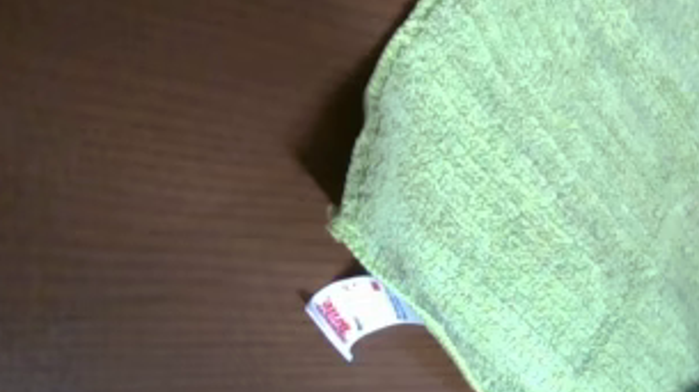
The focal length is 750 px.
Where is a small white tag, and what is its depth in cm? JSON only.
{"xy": [356, 308], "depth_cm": 23.1}
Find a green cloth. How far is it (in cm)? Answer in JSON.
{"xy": [585, 200], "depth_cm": 28.6}
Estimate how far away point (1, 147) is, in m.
0.169
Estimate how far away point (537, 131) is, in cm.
26.7
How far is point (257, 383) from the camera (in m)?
0.216
